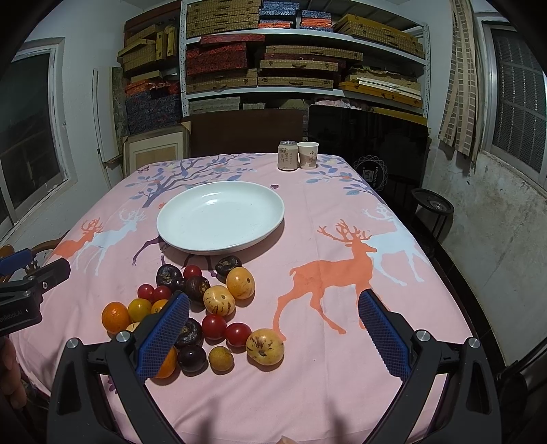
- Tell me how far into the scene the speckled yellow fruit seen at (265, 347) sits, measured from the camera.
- 19 centimetres
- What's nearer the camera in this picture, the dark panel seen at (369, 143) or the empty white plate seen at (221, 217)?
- The empty white plate
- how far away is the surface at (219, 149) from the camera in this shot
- 145 centimetres
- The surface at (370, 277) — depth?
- 30 centimetres
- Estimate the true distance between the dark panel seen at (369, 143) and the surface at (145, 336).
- 161 centimetres
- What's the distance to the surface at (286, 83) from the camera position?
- 120 centimetres
